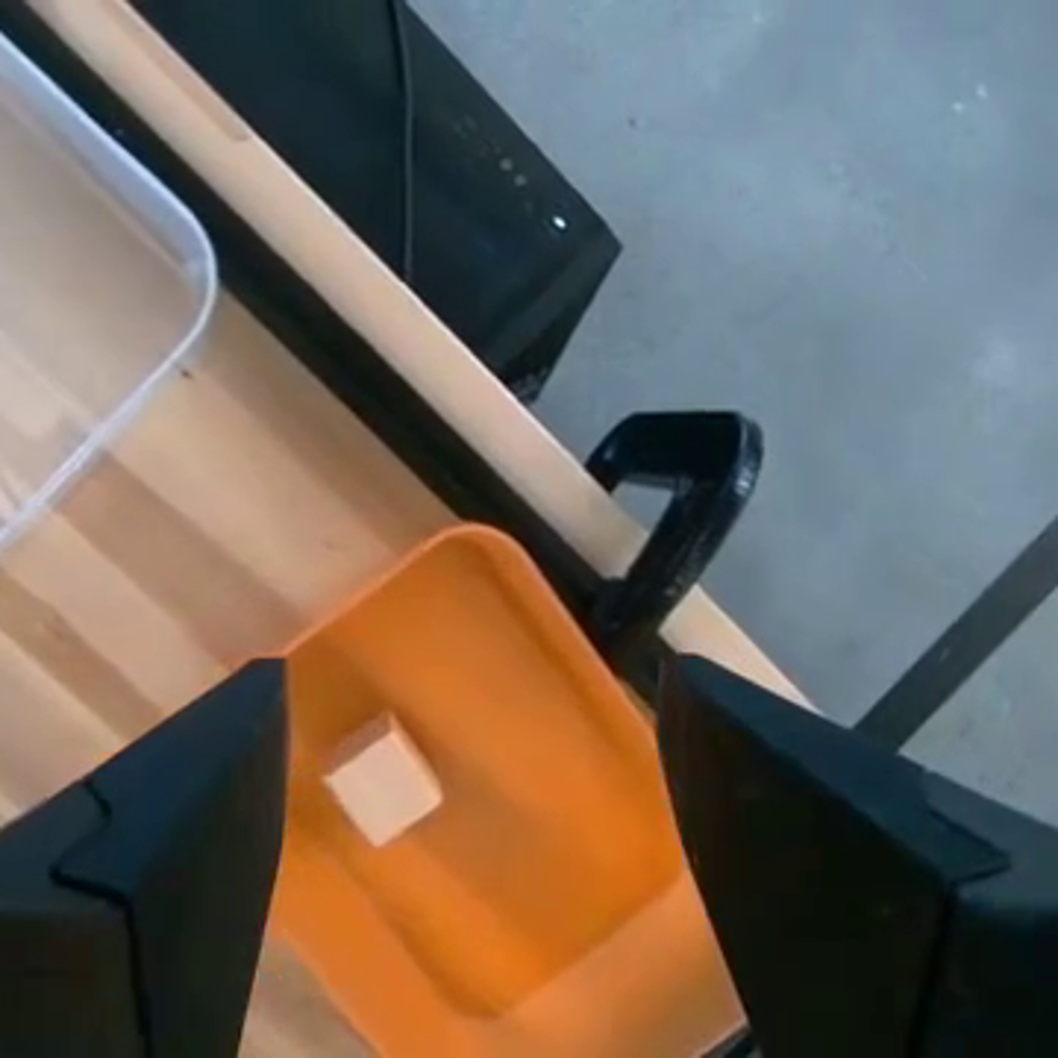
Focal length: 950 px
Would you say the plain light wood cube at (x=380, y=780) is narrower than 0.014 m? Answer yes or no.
no
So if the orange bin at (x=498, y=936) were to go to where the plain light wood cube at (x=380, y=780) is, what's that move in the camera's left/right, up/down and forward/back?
left 0.045 m, up 0.068 m, back 0.030 m
